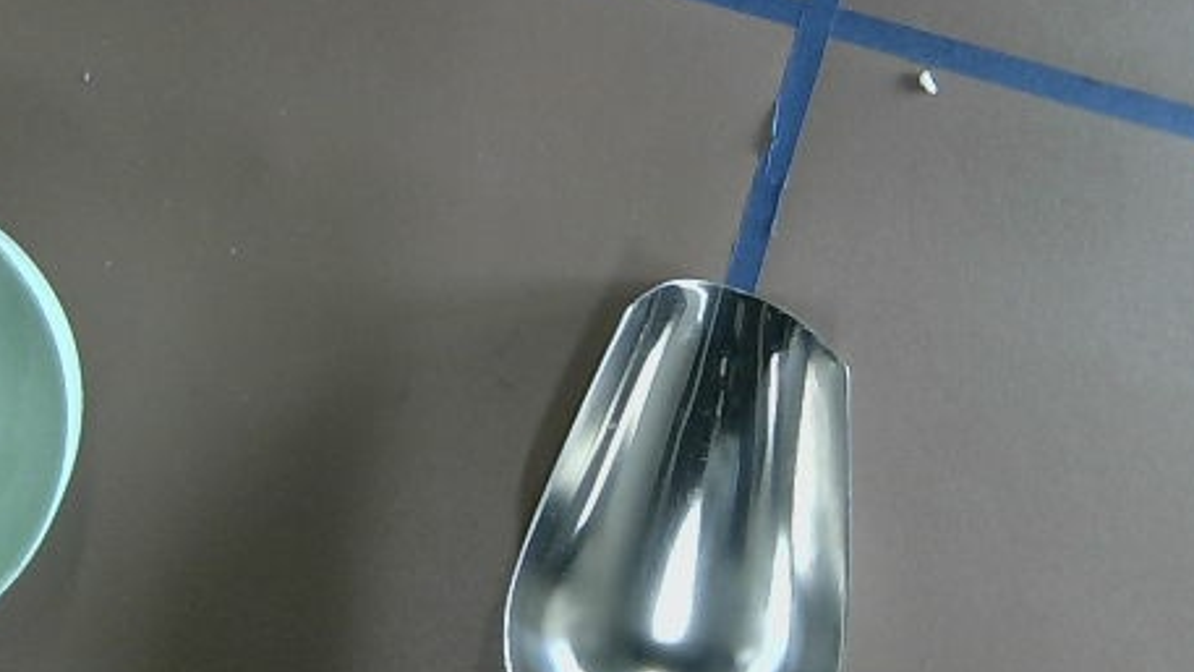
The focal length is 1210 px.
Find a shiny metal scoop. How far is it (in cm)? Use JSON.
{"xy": [677, 589], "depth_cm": 35.1}
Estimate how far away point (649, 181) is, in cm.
37.7
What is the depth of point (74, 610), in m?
0.379
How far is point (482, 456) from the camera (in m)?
0.378
